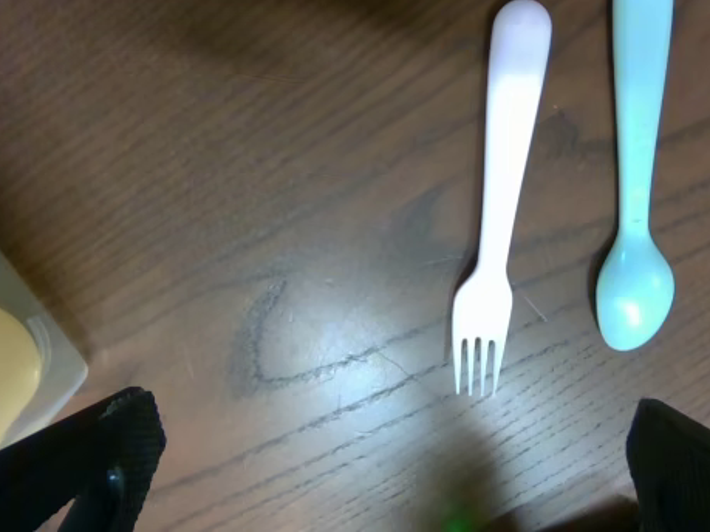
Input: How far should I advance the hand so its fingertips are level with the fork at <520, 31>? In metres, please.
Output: In the gripper's forward direction, the gap from the tips to the fork at <520, 31> measures 0.129 m.
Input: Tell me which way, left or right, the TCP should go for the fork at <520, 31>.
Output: With the gripper as reference, the fork at <520, 31> sits to the right.
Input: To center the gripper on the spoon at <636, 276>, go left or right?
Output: The side of the gripper that the spoon at <636, 276> is on is the right.
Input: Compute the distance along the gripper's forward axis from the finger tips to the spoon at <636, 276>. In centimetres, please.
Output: Along the gripper's pointing direction, the spoon at <636, 276> lies ahead of the fingertips by 11.6 cm.
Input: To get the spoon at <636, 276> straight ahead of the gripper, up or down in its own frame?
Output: In the gripper's own frame, the vertical direction toward the spoon at <636, 276> is down.
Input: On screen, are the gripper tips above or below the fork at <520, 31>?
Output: In the picture, the gripper tips are below the fork at <520, 31>.
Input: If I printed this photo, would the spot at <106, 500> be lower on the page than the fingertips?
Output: Yes.
